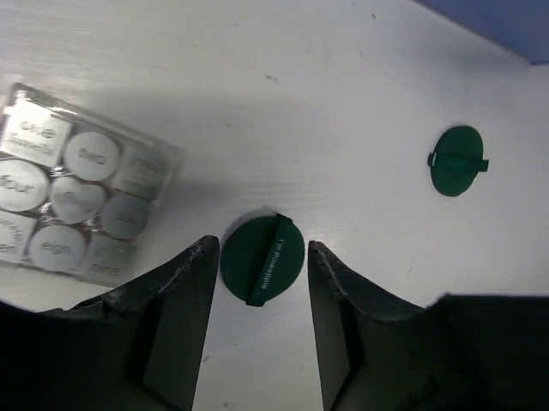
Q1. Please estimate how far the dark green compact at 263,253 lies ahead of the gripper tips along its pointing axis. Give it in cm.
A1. 1.9cm

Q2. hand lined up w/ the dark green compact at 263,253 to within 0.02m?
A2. no

